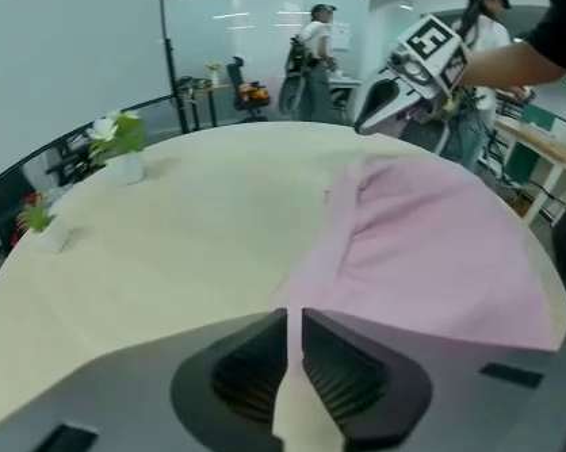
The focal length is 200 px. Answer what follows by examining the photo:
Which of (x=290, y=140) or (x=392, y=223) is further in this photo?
(x=290, y=140)

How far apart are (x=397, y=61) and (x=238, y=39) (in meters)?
3.59

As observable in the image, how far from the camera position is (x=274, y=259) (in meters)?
0.27

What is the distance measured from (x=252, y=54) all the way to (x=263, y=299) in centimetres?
371.3

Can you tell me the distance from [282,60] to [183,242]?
11.806 feet

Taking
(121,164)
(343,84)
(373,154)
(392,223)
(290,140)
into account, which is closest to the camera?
(392,223)

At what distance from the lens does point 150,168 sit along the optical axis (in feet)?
1.76

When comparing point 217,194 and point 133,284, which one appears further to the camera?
point 217,194

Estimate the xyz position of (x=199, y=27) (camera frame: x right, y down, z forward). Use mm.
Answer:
(-1358, -3084, 2244)

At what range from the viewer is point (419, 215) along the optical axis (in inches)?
11.49

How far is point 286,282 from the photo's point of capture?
23.7 centimetres

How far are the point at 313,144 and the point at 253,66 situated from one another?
10.646 ft

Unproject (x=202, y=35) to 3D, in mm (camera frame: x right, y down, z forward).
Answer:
(-1319, -2979, 2336)

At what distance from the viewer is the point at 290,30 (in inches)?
93.28

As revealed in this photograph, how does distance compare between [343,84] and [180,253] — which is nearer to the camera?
[180,253]

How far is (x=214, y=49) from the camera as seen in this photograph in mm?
2500

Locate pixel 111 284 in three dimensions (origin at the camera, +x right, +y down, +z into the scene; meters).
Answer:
(-0.258, 0.093, 0.254)

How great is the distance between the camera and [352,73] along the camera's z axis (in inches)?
110.71

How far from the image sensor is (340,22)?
7.396 feet

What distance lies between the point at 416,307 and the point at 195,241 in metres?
0.31

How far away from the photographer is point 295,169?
44.7cm

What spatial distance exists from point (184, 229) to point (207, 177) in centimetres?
17.7

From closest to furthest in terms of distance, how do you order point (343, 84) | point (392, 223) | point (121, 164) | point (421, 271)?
1. point (421, 271)
2. point (392, 223)
3. point (121, 164)
4. point (343, 84)
